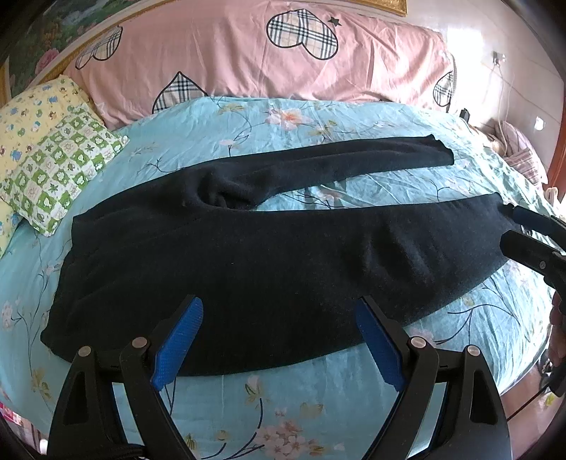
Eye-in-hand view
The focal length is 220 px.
Euclidean distance the bed sheet at x=283, y=407 to the point at x=191, y=168 (inches) = 12.8
depth at the dark pants at x=248, y=255 (inches) = 7.9
the bed sheet at x=283, y=407 depth from viewpoint (inches) = 4.9
spatial distance the dark pants at x=248, y=255 to the point at x=92, y=226 (inches) = 10.8
